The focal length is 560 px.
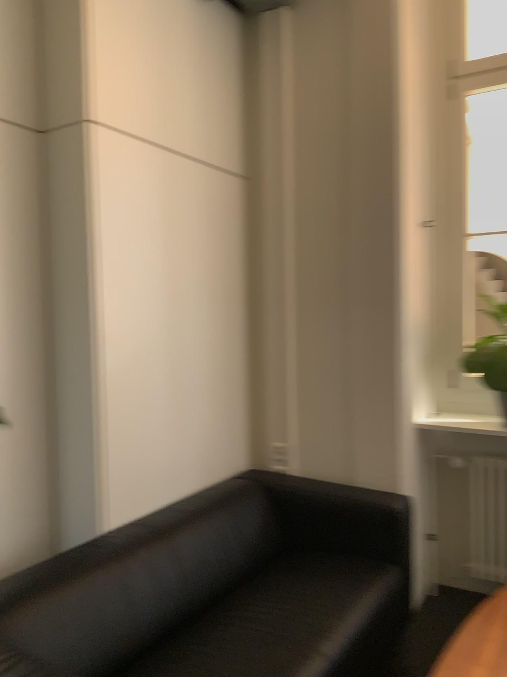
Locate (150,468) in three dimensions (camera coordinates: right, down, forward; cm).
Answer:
(-43, 54, 231)

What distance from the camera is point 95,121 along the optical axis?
2037mm

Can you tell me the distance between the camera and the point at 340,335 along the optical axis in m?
2.74

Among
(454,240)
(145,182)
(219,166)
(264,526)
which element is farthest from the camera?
(454,240)

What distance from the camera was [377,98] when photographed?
2.57 meters

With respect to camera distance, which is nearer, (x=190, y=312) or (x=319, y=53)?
(x=190, y=312)

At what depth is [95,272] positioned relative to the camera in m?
2.06

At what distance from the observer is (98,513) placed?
2.10 m

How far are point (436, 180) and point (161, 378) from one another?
1.78 meters

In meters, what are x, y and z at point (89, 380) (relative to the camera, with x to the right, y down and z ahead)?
(-0.60, 0.16, 2.06)

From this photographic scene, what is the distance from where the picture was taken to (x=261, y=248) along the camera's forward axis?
9.49 feet

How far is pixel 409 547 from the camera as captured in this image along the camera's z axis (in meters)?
2.38

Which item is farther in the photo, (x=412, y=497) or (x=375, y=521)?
(x=412, y=497)

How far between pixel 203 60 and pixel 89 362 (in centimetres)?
151

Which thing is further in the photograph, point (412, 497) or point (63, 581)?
point (412, 497)

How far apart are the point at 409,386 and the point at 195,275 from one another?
1.11 m

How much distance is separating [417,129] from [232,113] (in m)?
0.91

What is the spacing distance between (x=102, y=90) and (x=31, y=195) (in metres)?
0.47

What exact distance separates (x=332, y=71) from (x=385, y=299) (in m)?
1.12

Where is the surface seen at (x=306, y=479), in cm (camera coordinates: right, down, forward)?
(24, 67, 266)

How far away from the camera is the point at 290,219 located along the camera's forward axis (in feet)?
9.21

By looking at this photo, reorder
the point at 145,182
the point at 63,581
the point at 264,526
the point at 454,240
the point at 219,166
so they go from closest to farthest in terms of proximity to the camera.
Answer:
the point at 63,581 < the point at 145,182 < the point at 264,526 < the point at 219,166 < the point at 454,240

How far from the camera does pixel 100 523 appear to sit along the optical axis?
82.9 inches
